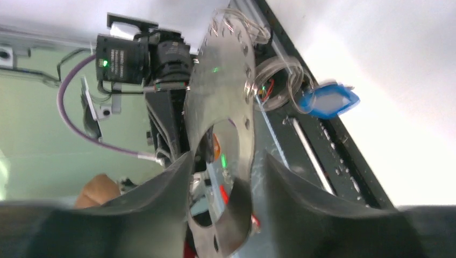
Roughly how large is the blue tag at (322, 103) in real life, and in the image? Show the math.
Physical size ≈ 9.7 cm
Edges: (304, 111), (352, 92)
Size in the image = √((352 − 304)² + (111 − 92)²) = 52 px
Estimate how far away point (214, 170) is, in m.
0.807
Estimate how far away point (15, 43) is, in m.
0.613
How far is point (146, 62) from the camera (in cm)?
28.2
